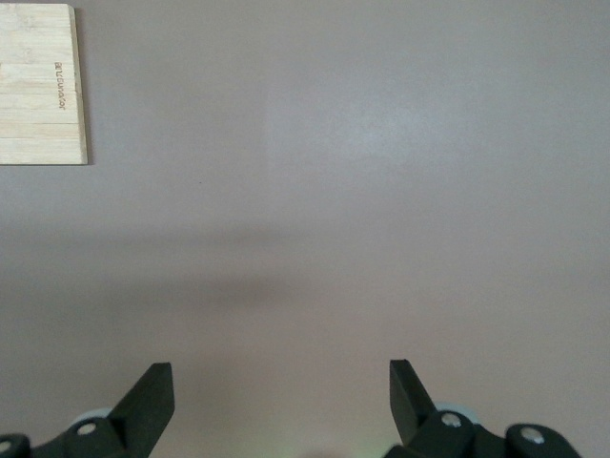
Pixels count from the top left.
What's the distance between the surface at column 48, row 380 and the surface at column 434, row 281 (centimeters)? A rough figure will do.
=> ~72 cm
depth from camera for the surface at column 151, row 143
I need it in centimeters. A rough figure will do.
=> ~60 cm
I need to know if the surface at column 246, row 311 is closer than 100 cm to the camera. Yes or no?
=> yes
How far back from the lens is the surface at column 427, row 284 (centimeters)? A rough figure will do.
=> ~63 cm
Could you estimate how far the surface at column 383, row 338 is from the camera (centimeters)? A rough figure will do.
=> ~64 cm
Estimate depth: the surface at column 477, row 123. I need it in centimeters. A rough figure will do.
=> ~58 cm
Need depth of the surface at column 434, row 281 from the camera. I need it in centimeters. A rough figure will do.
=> ~63 cm
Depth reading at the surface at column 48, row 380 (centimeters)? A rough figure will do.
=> ~67 cm
